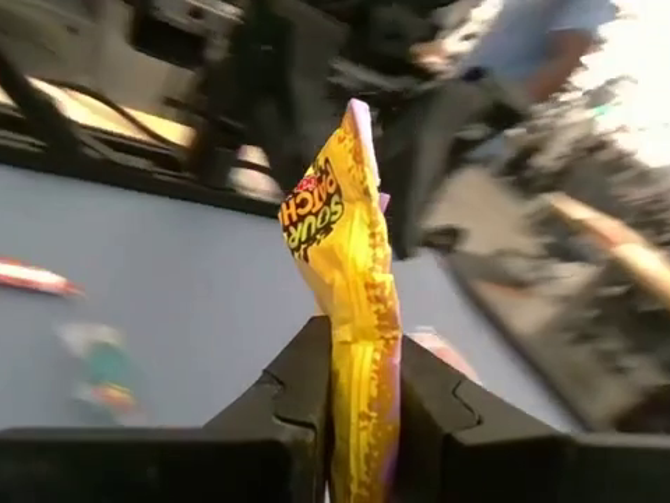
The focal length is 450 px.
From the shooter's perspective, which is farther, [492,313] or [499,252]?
[499,252]

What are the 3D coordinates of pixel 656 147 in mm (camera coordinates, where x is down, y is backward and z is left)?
(-819, -3703, -2527)

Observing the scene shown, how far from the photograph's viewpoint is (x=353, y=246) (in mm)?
81

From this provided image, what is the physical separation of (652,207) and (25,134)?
421.3cm

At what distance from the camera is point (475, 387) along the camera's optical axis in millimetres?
71

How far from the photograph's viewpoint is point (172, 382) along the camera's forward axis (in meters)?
0.275

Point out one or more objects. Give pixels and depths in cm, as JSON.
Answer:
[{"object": "yellow packet", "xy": [348, 266], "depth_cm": 8.1}]

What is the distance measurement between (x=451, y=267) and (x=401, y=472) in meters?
0.618

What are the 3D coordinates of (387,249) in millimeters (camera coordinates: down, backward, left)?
(0, -82, -9)

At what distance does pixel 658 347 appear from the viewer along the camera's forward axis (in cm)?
229.1

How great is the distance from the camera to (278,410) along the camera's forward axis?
0.062m

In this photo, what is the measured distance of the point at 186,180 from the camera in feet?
1.432

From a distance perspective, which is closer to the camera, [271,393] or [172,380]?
[271,393]

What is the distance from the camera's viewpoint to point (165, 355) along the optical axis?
287mm

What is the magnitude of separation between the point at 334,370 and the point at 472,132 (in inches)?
6.97

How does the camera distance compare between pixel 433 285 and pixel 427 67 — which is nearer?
pixel 427 67

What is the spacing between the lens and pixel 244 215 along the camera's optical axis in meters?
0.478

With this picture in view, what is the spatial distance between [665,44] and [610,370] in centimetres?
289.2
